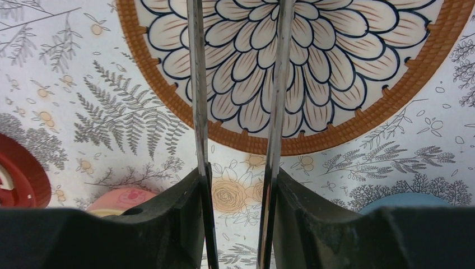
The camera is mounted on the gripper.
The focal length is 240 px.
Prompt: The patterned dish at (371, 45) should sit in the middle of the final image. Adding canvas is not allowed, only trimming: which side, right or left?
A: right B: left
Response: B

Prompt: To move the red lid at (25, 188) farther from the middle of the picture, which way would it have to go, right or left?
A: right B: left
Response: B

